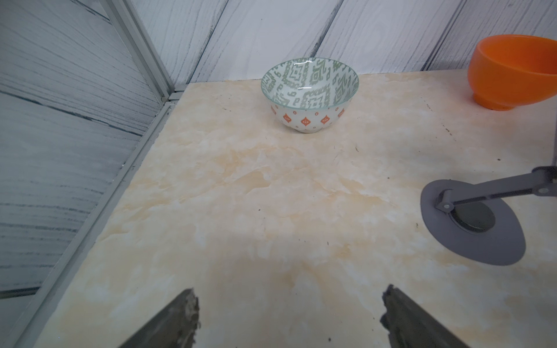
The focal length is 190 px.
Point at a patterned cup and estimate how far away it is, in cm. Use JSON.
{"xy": [308, 87], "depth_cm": 30.1}
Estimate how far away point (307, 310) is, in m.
0.15
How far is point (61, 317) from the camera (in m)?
0.16
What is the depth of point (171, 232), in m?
0.20
